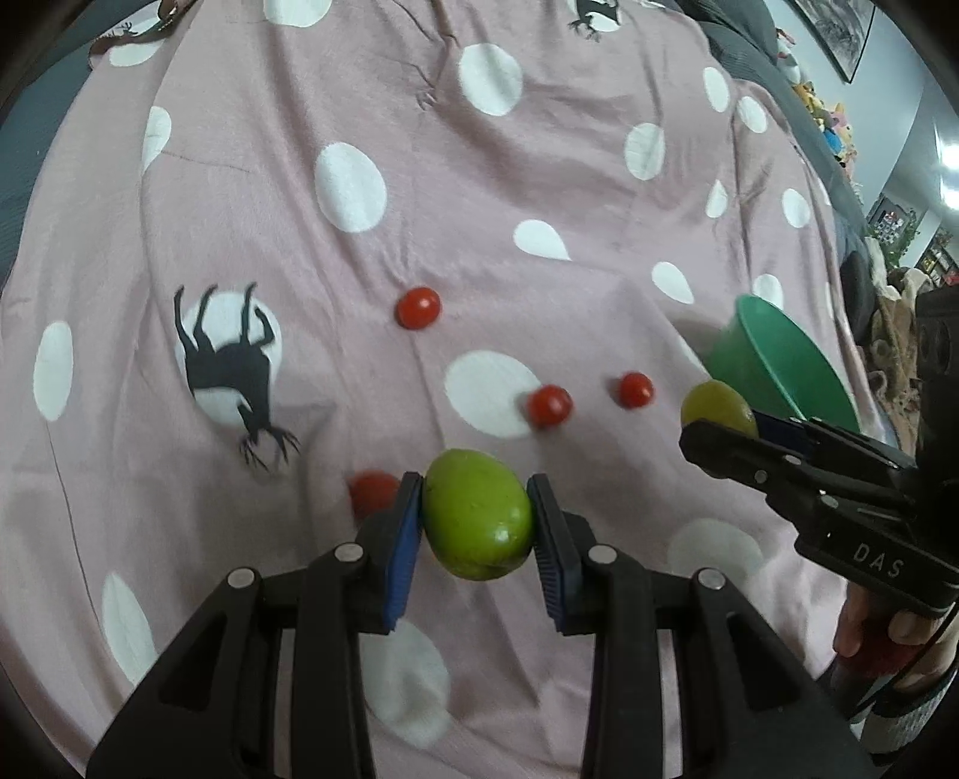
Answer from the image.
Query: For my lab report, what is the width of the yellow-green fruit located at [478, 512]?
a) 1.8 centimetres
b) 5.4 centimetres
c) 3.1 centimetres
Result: c)
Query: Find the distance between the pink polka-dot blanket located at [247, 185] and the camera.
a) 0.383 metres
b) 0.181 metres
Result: b)
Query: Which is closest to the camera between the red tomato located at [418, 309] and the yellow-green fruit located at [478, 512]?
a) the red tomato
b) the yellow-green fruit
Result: b)
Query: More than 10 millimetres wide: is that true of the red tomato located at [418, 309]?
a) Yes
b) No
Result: a)
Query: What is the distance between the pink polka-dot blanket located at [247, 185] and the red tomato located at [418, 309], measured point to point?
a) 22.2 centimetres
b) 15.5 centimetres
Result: b)
